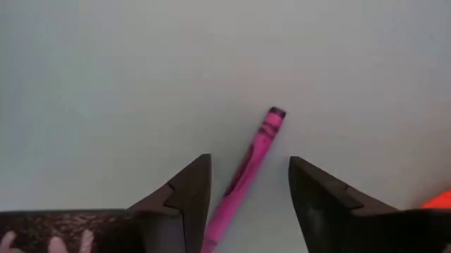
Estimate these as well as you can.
For a straight-on approach to the pink crayon at x=251, y=161, shift the end effector 0.0 centimeters to the right and 0.4 centimeters up.
